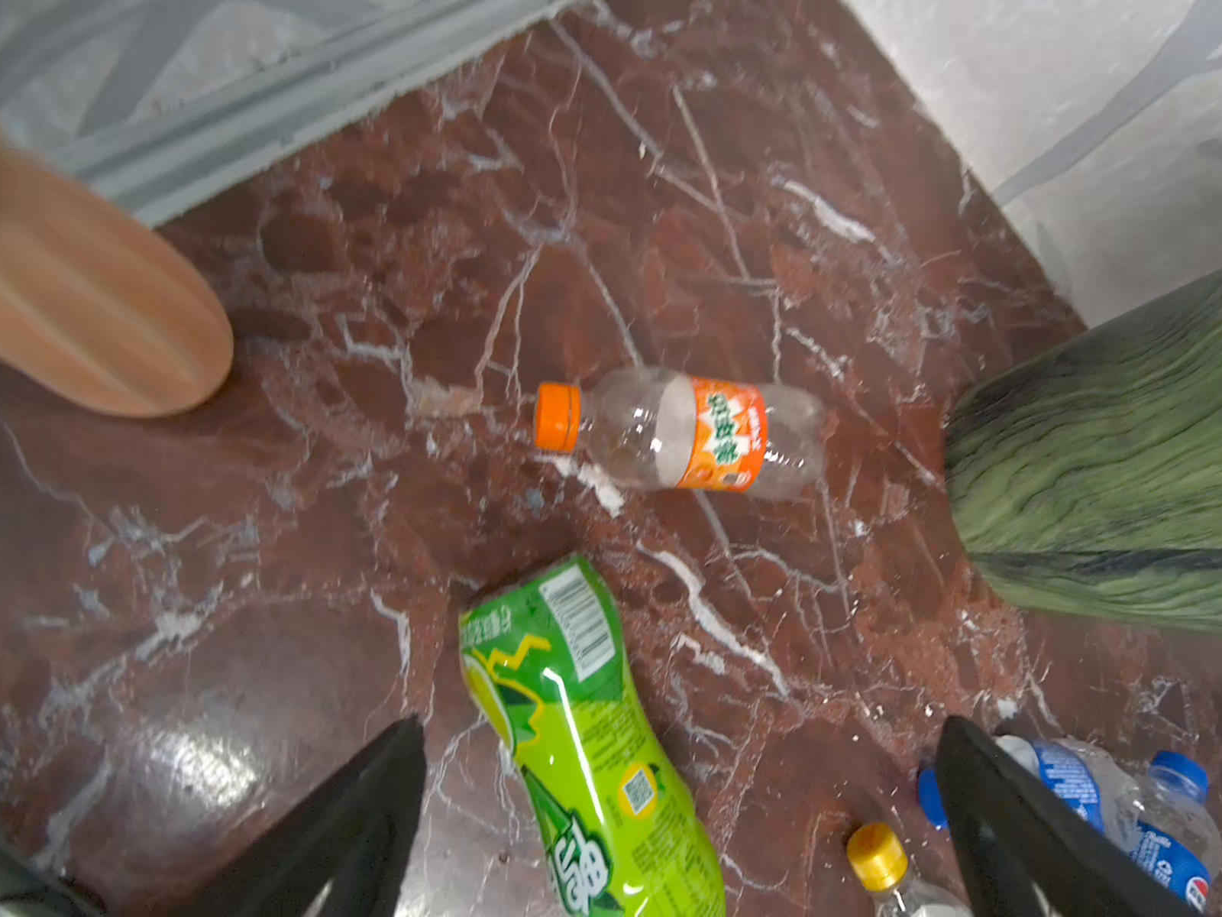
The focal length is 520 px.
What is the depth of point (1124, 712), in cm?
43.2
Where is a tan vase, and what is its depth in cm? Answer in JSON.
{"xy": [77, 297], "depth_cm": 14.9}
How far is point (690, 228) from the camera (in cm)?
34.8
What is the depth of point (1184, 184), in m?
0.44
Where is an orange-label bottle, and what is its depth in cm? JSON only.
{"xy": [728, 450], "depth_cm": 26.1}
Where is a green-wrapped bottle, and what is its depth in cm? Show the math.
Pixel: (545, 663)
Edges: (526, 785), (654, 734)
Size in the image = √((654 - 526)² + (785 - 734)²) = 138 px
True size ≈ 5.4 cm
Distance = focal length × true size / size in the image = 520 × 5.4 / 138 = 20.3 cm
